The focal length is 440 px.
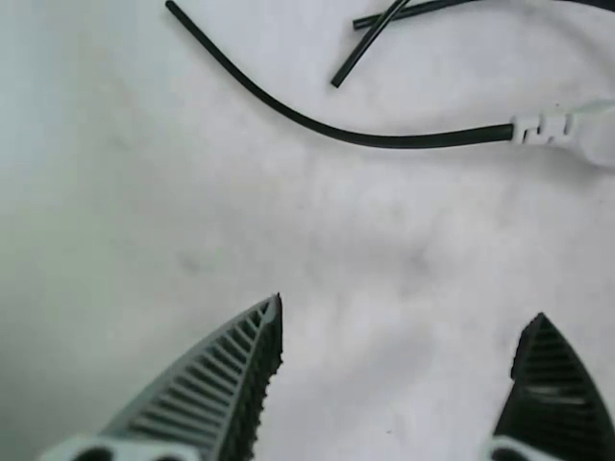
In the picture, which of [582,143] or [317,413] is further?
[317,413]

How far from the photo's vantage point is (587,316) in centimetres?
13.4

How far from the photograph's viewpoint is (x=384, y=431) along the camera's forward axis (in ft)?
0.461

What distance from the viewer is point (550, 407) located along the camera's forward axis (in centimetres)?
8.2

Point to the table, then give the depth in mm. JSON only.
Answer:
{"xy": [145, 192], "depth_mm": 143}

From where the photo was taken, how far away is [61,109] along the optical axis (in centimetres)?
14.4

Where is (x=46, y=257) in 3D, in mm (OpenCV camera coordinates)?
(-84, 11, 146)

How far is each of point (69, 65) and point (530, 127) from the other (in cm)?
14.2

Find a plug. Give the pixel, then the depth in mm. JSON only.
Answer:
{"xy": [543, 128], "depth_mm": 120}

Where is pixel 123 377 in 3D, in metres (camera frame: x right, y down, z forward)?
(-0.058, 0.051, 0.146)

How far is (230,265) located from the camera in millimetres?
141

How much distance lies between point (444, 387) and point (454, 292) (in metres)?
0.030

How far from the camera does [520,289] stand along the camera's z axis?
0.135 m

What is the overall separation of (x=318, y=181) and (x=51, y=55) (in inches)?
3.82

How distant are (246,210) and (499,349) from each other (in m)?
0.090

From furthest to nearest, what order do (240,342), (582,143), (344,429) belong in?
(344,429) → (582,143) → (240,342)

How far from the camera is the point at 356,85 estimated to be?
137 millimetres

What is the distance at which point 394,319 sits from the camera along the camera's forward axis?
0.138m

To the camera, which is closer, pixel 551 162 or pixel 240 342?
pixel 240 342
